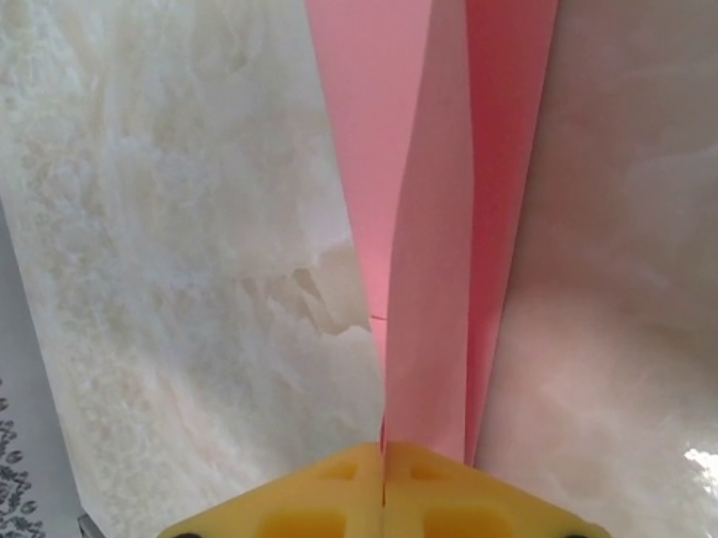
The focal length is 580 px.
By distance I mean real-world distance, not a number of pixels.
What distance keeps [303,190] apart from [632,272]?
0.312 ft

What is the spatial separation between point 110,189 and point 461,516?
269mm

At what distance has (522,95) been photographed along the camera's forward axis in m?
0.10

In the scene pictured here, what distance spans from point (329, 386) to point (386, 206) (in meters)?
0.07

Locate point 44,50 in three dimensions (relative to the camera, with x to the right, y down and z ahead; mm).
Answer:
(-174, -121, 320)

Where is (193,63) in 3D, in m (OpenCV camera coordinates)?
(-0.056, -0.070, 0.195)

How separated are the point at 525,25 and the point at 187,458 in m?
0.27

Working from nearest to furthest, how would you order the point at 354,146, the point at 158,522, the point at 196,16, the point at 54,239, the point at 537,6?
the point at 537,6, the point at 354,146, the point at 196,16, the point at 158,522, the point at 54,239

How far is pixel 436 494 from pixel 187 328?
0.20 meters

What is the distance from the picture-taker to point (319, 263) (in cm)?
16.7

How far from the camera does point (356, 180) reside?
14.4 cm

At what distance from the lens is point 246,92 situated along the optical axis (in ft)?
0.57

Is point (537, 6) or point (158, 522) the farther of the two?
point (158, 522)

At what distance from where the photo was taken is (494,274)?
0.12m

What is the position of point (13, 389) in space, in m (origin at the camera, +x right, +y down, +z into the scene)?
(-0.334, 0.117, 0.571)

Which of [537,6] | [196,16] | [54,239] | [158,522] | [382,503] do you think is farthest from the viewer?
[54,239]

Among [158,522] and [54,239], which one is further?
[54,239]

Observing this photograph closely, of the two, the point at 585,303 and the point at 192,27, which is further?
the point at 192,27

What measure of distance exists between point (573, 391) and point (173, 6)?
177 mm

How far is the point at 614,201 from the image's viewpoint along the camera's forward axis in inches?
3.77

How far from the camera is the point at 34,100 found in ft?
1.18

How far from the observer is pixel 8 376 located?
56.8cm

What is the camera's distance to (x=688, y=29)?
8.1cm
